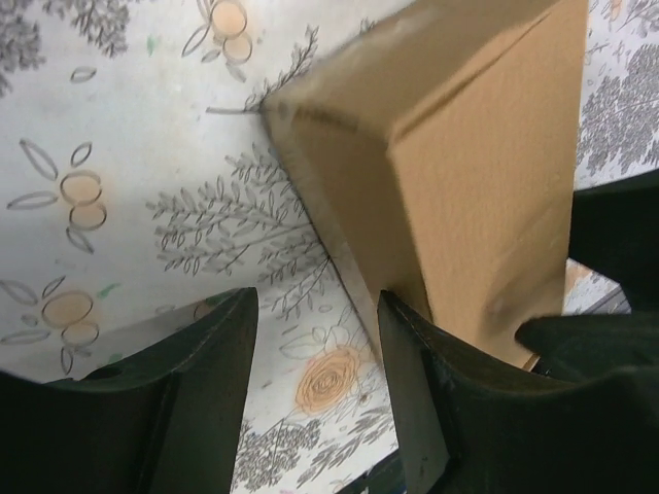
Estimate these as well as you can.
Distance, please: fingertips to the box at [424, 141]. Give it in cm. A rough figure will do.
~7 centimeters
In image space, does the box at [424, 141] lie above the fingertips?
yes
